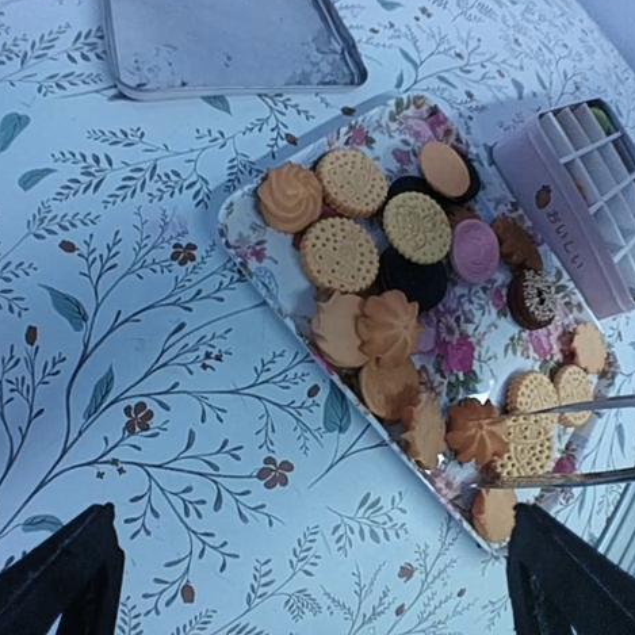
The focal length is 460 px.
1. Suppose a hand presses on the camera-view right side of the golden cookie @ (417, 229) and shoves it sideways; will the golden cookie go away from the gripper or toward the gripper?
toward the gripper
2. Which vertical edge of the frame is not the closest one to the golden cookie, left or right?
left
